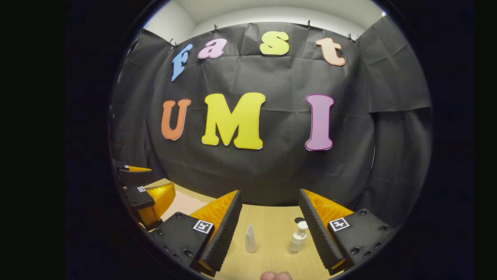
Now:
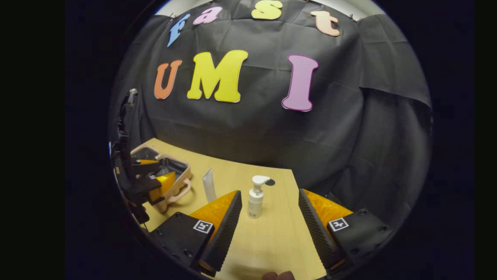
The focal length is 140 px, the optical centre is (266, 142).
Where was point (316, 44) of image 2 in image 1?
[328, 78]
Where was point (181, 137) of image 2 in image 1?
[200, 183]
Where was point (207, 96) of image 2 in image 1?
[226, 143]
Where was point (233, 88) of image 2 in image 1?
[254, 135]
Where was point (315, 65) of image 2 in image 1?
[331, 102]
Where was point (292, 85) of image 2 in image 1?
[313, 127]
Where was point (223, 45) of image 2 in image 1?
[236, 86]
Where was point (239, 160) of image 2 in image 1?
[265, 204]
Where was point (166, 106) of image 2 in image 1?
[177, 149]
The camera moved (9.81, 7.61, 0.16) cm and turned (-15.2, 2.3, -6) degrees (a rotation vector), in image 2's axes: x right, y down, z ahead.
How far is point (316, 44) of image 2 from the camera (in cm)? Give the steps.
Same point in image 1: (328, 78)
Lens distortion: too large to triangulate
Estimated depth ≈ 59.6 cm
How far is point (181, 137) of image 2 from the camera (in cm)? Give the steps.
Same point in image 1: (200, 183)
Lens distortion: too large to triangulate
Estimated depth ≈ 84.0 cm
